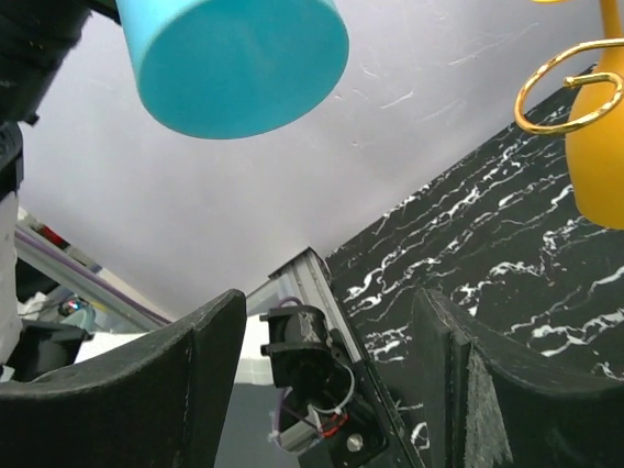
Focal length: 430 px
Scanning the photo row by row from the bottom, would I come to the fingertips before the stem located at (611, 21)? yes
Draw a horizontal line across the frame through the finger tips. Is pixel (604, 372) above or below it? below
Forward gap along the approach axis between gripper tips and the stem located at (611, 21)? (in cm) 16.6
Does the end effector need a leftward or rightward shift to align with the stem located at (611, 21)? right
